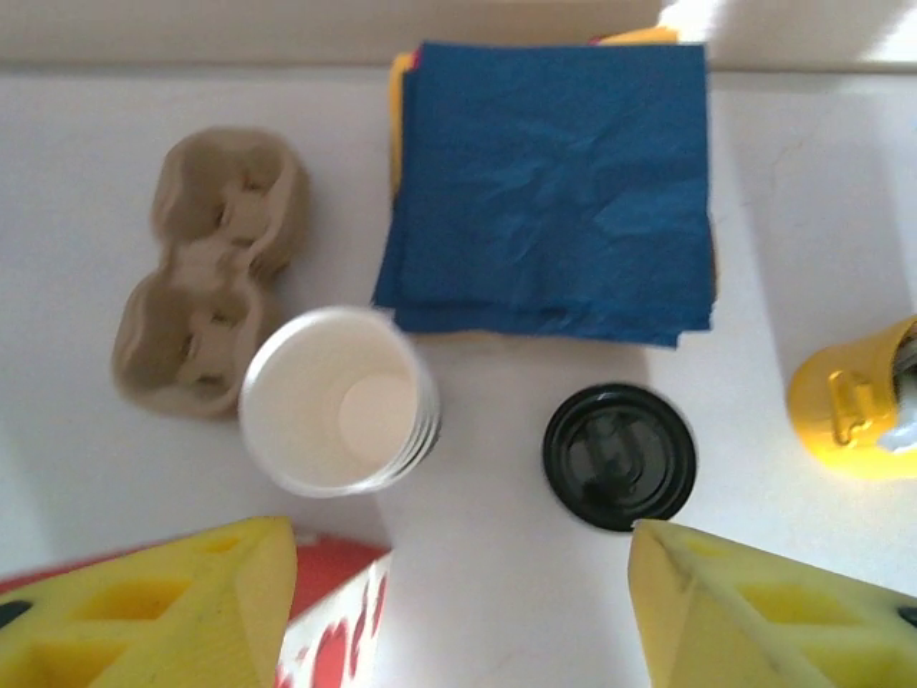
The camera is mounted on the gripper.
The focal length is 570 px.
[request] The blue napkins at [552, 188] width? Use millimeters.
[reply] About 213 mm across.
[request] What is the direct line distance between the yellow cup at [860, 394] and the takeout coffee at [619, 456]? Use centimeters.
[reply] About 13.3 cm apart.
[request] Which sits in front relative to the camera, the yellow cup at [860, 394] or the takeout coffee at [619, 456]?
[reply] That would be the yellow cup.
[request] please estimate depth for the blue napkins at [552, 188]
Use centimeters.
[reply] I'd say 37.7 cm.
